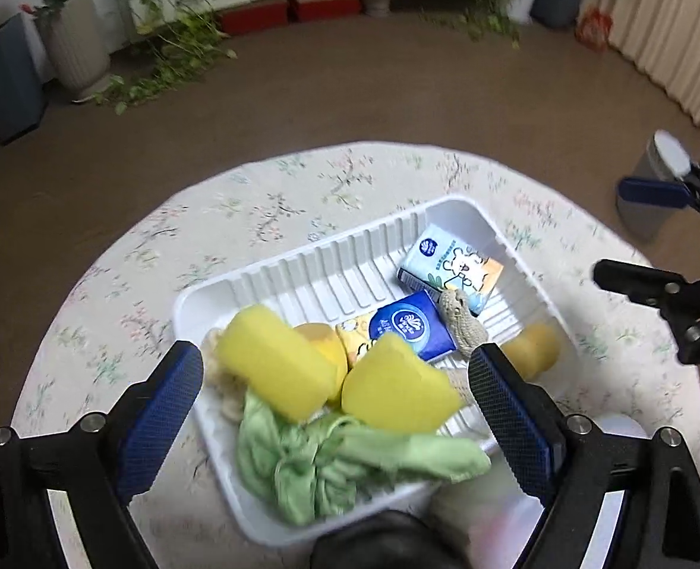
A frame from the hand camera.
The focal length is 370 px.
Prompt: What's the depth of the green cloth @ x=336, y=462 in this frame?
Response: 17.9 cm.

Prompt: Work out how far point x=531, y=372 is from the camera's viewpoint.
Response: 24.2 cm.

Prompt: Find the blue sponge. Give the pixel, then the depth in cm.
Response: Not found.

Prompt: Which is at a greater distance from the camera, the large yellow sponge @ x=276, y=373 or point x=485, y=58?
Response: Point x=485, y=58.

